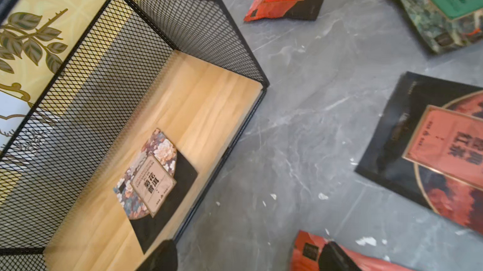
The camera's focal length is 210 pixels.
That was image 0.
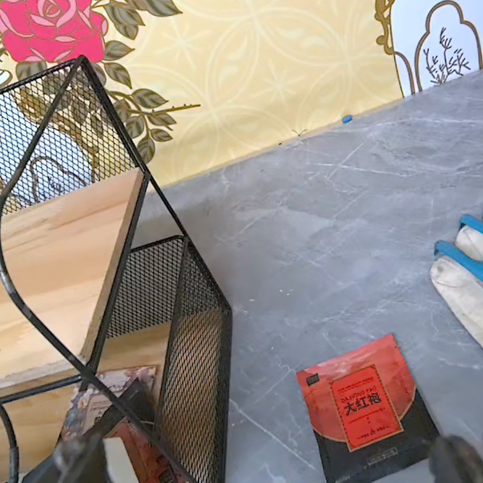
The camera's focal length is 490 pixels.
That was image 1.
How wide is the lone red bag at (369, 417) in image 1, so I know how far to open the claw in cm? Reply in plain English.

The lone red bag at (369, 417) in image 1 measures 7.6 cm across.

